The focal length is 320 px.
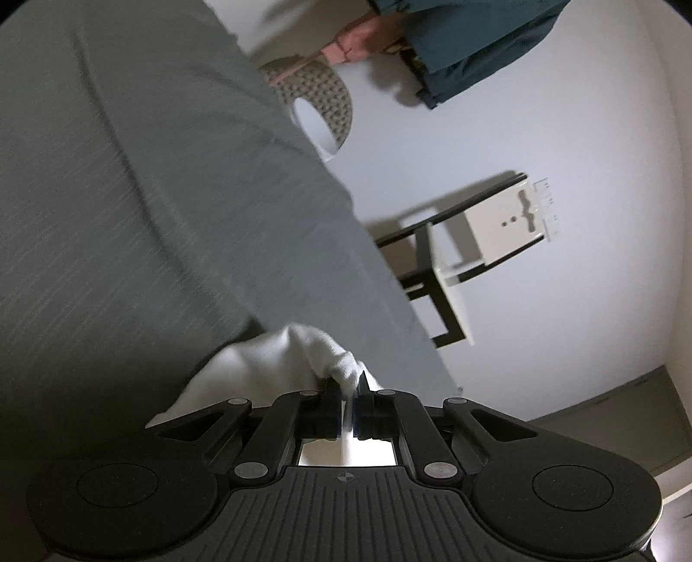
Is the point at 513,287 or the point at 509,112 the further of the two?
the point at 513,287

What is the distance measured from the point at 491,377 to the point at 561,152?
59.39 inches

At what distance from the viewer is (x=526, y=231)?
4.278 ft

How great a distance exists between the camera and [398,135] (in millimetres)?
1210

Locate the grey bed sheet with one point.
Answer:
(129, 194)

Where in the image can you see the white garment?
[277,363]

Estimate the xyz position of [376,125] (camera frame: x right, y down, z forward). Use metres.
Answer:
(0.137, -0.722, 1.194)

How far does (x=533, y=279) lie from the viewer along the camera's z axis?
1.515 metres

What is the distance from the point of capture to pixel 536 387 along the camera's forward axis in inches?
80.91

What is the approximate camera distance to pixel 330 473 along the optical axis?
63 millimetres

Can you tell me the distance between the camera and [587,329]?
5.473 feet

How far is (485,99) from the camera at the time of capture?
1.036 m

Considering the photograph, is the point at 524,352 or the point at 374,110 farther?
the point at 524,352

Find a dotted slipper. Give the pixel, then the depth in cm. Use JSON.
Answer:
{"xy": [315, 95], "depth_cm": 110.4}

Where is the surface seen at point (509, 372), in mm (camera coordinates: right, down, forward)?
(1131, 494, 1973)

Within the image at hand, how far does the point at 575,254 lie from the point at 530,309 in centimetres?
42.2

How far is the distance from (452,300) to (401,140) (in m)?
0.688

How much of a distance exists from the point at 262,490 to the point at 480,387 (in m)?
2.343

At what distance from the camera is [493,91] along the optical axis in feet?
3.295

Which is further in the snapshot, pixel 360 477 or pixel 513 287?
pixel 513 287
